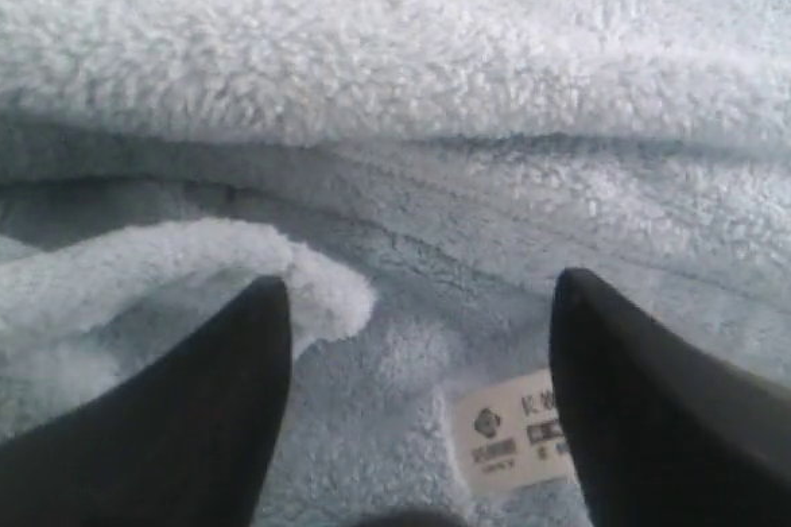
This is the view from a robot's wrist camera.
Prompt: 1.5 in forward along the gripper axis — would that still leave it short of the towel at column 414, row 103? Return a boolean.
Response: false

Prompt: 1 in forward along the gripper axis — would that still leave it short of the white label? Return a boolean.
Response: false

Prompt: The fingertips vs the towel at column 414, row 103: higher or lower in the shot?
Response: lower

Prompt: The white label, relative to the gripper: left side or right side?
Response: right

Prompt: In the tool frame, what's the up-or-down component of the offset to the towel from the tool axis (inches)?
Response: up 1.6

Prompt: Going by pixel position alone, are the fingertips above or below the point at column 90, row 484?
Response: above

